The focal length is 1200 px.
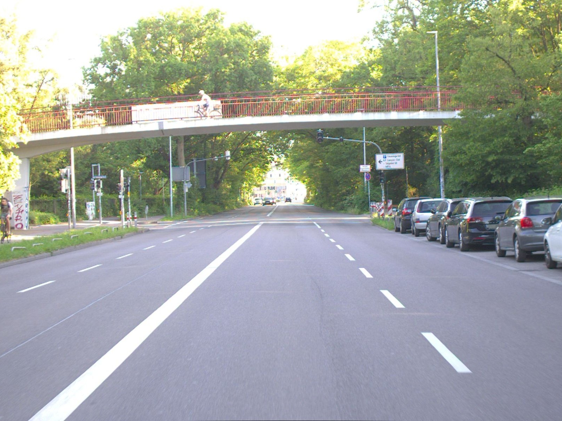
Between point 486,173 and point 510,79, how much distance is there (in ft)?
14.3

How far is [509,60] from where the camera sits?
55597 millimetres

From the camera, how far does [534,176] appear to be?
53.6 meters

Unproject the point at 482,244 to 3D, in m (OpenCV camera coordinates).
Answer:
(5.55, 0.94, 33.21)

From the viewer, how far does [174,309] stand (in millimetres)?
15960

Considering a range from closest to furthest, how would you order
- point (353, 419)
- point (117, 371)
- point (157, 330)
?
1. point (353, 419)
2. point (117, 371)
3. point (157, 330)

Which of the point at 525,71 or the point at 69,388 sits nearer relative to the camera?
the point at 69,388

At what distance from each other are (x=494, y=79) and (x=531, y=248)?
92.6 feet

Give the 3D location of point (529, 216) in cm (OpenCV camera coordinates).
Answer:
(559, 14, 2706)

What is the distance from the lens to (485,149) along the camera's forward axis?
178 ft

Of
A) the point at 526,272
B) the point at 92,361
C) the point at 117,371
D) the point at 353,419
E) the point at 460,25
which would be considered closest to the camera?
the point at 353,419

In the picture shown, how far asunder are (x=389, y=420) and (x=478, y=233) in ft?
81.7

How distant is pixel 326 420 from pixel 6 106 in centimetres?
4518

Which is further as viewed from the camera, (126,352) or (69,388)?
(126,352)

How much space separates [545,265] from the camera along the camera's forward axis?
25.9 metres

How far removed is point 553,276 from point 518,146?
36021 mm

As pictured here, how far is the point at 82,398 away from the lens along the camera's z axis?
900 cm

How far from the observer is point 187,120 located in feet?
208

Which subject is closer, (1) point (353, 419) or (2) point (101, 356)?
(1) point (353, 419)

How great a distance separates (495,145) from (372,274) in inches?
1283

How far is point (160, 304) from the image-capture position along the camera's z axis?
54.9ft

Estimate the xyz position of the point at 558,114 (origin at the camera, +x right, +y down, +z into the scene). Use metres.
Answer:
(12.50, -4.30, 54.14)

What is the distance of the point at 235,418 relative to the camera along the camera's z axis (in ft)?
27.0
